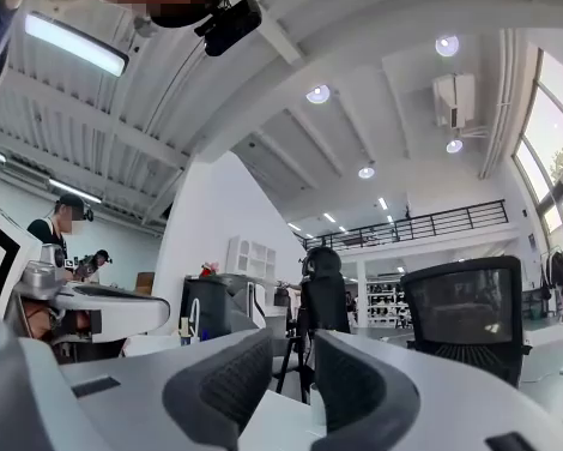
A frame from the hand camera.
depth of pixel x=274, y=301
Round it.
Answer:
About 3.3 m
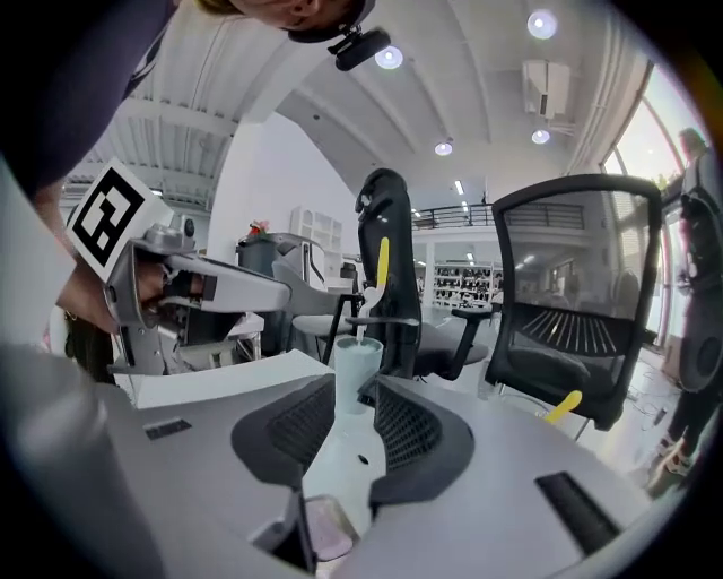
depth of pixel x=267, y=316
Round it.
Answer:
About 1.2 m
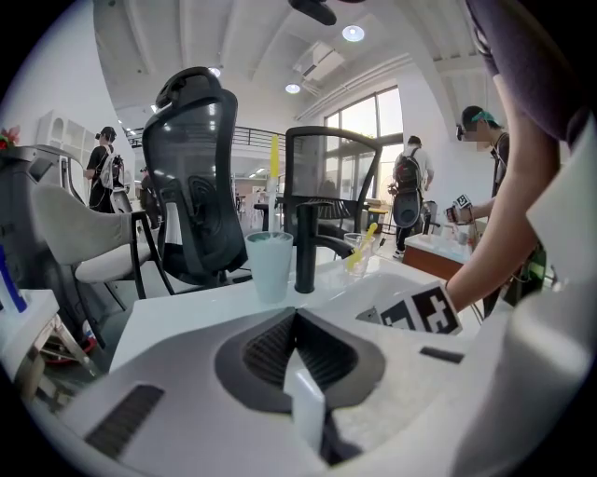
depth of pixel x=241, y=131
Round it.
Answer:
About 4.2 m
